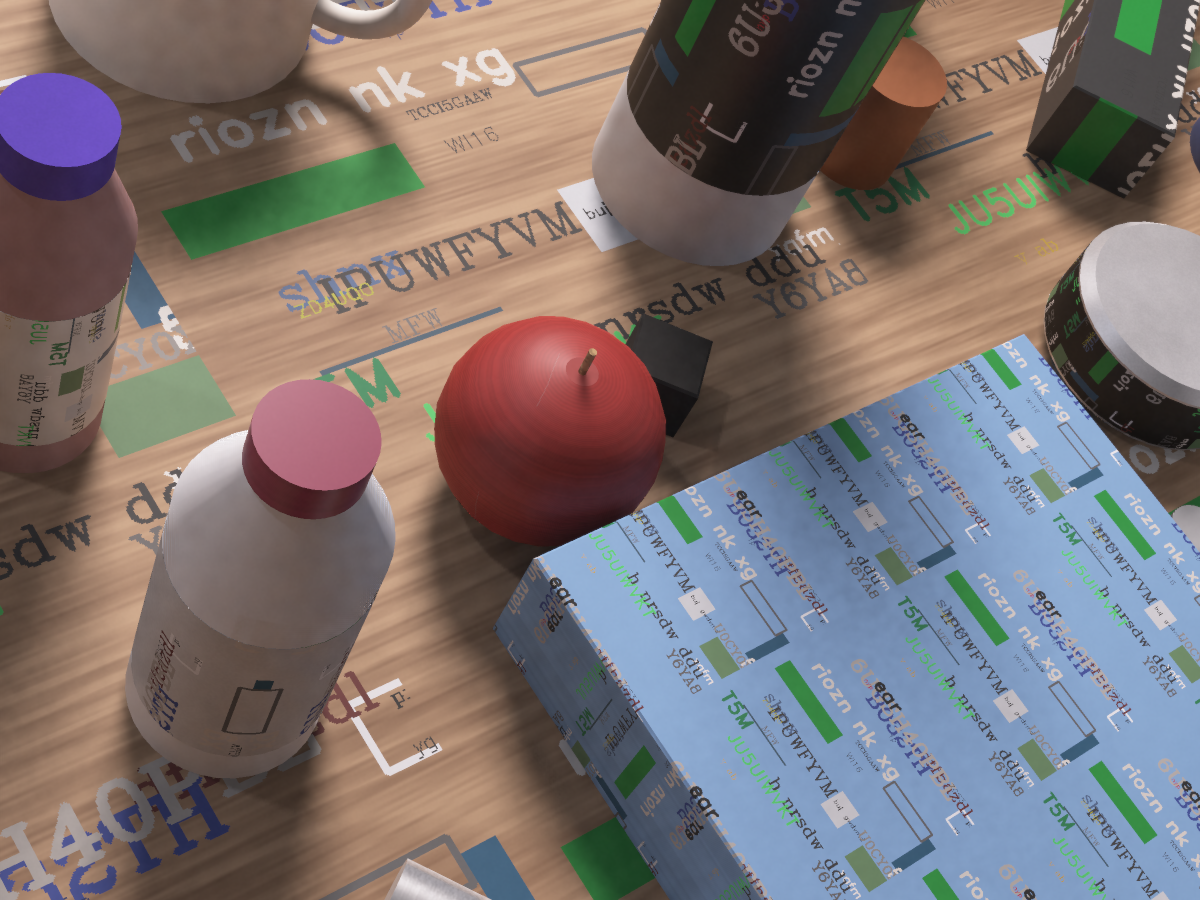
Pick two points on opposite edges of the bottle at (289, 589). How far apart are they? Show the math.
Real size ~ 5.4 cm
Opposite edges: (162, 533), (363, 623)
Size in the image = sqrt((363 - 162)**2 + (623 - 533)**2) = 220 px
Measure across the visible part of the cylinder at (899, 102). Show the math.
Real size ~ 5.8 cm
Opposite edges: (848, 187), (930, 54)
Size in the image = sqrt((930 - 848)**2 + (187 - 54)**2) = 156 px
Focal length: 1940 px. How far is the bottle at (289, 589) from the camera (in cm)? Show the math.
Depth = focal length * real size / size in the image = 1940 * 5.4 / 220 = 47.6 cm
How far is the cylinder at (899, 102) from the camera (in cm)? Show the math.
Depth = focal length * real size / size in the image = 1940 * 5.8 / 156 = 72.1 cm
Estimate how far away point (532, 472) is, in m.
0.56
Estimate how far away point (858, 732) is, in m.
0.55
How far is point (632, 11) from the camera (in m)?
0.75
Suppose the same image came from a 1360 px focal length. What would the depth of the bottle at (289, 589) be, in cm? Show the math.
Depth = focal length * real size / size in the image = 1360 * 5.4 / 220 = 33.4 cm
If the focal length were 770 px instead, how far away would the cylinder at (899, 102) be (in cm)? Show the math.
Depth = focal length * real size / size in the image = 770 * 5.8 / 156 = 28.6 cm
